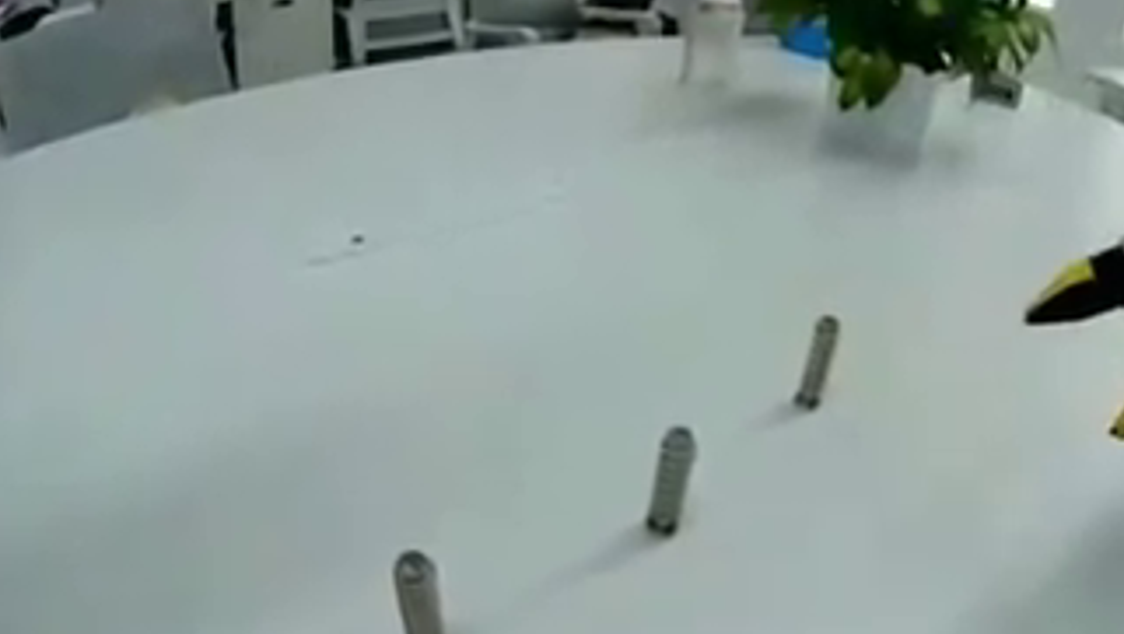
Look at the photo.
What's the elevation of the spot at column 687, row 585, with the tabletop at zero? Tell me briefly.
Its height is 0.0 cm.
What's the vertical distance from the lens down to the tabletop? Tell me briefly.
It's 25.9 cm up.
